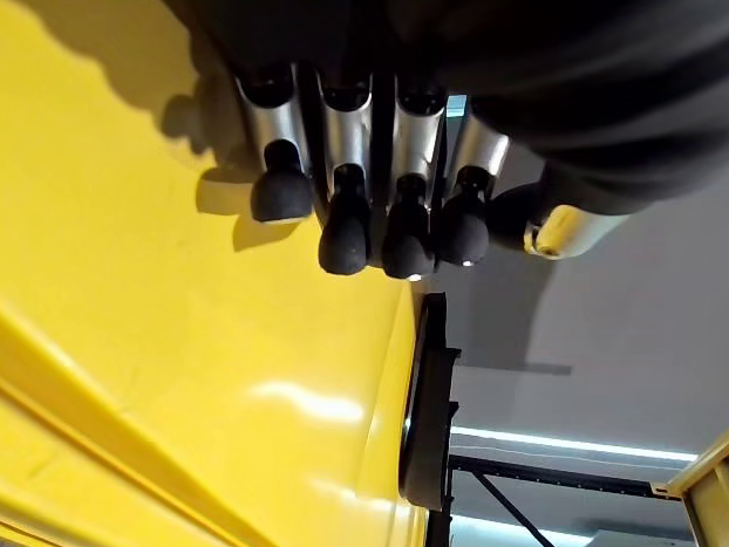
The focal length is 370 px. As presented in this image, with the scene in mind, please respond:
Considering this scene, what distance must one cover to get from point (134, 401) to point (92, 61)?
6.3 centimetres

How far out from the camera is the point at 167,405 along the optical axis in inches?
3.24

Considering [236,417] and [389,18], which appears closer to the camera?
[389,18]

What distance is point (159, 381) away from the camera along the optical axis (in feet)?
0.264

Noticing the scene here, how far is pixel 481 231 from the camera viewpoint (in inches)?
3.42

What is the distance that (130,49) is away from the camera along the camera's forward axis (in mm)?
72

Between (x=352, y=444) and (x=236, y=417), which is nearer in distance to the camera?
(x=236, y=417)

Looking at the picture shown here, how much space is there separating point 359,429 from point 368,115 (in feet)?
0.626

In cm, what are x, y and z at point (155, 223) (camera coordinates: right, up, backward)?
(-4.3, 1.0, -7.8)

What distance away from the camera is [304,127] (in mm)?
86

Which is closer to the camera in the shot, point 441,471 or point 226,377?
point 226,377

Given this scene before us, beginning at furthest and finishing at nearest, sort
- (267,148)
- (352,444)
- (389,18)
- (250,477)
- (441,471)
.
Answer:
1. (441,471)
2. (352,444)
3. (250,477)
4. (267,148)
5. (389,18)

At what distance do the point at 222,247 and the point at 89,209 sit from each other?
0.034 meters

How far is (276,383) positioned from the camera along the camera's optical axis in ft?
0.414

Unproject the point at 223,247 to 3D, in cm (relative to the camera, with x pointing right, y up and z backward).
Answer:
(-3.7, 0.7, -9.8)

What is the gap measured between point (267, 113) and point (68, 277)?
0.157 ft

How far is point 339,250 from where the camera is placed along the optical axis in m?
0.085

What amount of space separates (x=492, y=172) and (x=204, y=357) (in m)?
0.085

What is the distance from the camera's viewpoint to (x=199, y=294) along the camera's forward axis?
91mm

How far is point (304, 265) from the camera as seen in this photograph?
0.144m

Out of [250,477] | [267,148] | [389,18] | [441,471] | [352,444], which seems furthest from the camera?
[441,471]

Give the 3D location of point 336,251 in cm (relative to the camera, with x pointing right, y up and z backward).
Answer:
(-0.6, 0.5, -8.5)

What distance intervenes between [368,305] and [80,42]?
0.613ft
